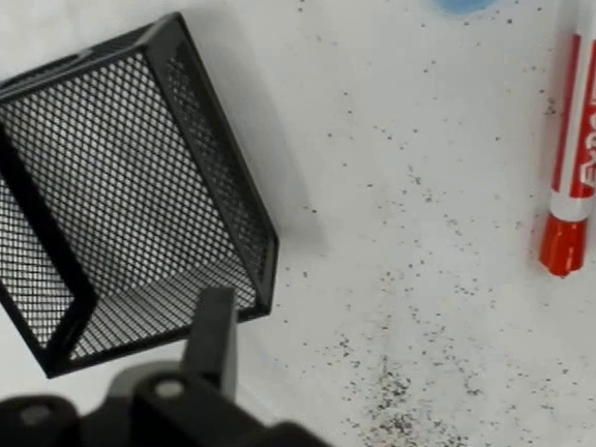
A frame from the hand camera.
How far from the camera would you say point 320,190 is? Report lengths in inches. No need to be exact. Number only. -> 13
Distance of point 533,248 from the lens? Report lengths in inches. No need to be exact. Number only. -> 13
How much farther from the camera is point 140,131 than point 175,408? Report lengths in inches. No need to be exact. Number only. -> 8
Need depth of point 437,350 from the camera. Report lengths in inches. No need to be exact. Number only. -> 14
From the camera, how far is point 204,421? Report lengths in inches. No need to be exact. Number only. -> 4
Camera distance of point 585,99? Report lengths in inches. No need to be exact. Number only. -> 12
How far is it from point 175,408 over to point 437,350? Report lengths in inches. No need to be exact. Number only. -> 11
